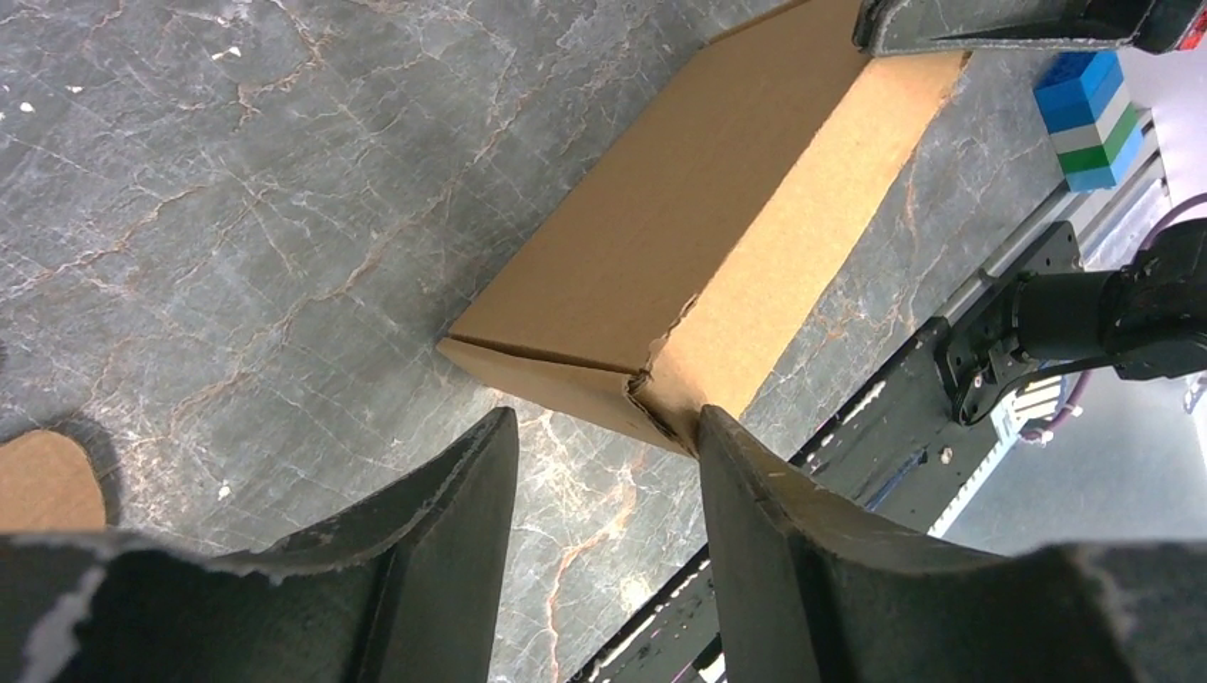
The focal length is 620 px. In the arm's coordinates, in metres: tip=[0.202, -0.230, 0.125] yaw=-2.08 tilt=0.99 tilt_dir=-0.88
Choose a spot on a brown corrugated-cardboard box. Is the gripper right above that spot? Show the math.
Brown corrugated-cardboard box: at (631, 326)
Where the gripper would land: (605, 420)
Error right in the image ≈ 0.010 m
Error up in the image ≈ 0.023 m
Image right, in the arm's axes = (cos(yaw), sin(yaw)) = (cos(-2.08), sin(-2.08)) = (-0.487, -0.873)
Image up, in the arm's axes = (-sin(yaw), cos(yaw)) = (0.873, -0.487)
Move = error right × image right + error up × image up = 0.010 × (-0.487, -0.873) + 0.023 × (0.873, -0.487) = (0.015, -0.020) m
Target = tip + move = (0.202, -0.230) + (0.015, -0.020) = (0.217, -0.250) m
Distance to move = √(0.015² + (-0.020)²) = 0.025 m
Lined up (within 0.02 m)? 0.025 ≥ 0.02, so no
